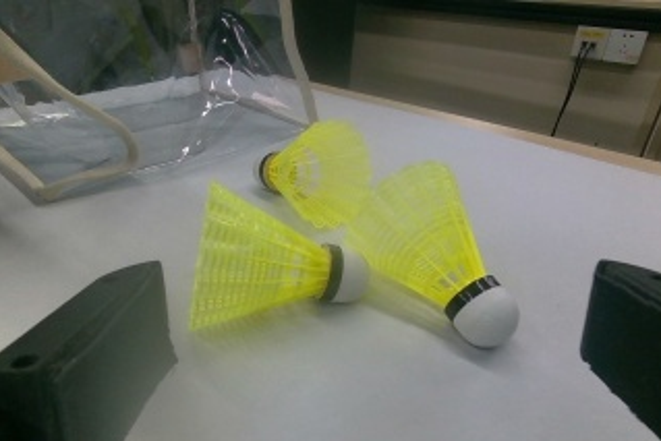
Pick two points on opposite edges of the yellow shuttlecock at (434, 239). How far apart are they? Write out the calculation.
Real span ≈ 8.1 cm
Endpoints: (377, 187), (516, 314)
Span in pixels = √((516 − 377)² + (314 − 187)²) = 188 px
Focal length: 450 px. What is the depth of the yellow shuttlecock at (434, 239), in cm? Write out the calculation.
Distance from the camera = focal length × real span ÷ span in pixels = 450 × 8.1 ÷ 188 = 19.4 cm
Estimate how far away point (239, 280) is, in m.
0.180
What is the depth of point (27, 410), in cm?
4.8
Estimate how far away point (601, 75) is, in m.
1.323
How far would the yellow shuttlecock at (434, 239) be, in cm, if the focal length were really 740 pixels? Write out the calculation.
Distance from the camera = focal length × real span ÷ span in pixels = 740 × 8.1 ÷ 188 = 31.9 cm
